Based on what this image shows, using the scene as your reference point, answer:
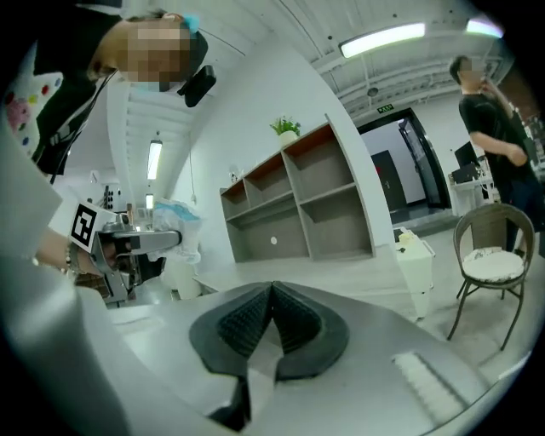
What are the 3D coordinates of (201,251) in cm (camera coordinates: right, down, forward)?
(-103.6, 52.3, 173.4)

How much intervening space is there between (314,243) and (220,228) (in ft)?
3.309

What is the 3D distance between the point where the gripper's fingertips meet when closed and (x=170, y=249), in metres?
0.168

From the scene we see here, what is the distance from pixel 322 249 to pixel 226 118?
4.695 feet

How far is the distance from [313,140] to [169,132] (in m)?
2.552

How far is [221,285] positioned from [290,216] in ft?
1.646

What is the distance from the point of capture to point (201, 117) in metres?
1.538

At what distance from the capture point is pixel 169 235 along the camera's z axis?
0.165 m

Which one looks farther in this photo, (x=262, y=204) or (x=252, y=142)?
(x=252, y=142)

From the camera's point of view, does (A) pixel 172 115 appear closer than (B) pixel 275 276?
No

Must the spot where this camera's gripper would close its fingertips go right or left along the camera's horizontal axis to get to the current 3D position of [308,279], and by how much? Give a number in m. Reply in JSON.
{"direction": "right", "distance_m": 0.127}

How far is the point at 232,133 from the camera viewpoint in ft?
3.365

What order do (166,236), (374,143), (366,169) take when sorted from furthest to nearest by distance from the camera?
(374,143)
(366,169)
(166,236)

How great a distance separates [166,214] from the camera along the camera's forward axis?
173 mm

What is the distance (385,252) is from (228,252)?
3.991ft

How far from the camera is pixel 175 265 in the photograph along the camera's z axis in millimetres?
1269

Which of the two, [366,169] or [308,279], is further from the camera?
[366,169]

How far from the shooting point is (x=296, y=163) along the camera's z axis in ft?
2.176

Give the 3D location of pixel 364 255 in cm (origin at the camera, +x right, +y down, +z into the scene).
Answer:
(35.5, 15.2, 42.1)

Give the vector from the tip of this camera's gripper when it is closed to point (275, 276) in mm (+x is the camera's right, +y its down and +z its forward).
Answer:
(23, 190, 386)

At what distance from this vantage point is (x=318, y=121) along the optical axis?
1.866ft

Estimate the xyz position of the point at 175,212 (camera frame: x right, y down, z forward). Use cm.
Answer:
(-15.4, -0.6, 17.9)

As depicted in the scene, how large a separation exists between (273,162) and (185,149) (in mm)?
2329

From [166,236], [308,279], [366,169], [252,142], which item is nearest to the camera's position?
[166,236]

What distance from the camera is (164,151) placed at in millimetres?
2003

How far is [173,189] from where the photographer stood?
276.6cm

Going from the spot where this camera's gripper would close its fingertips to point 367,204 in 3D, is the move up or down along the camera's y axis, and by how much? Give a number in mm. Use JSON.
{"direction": "up", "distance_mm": 102}
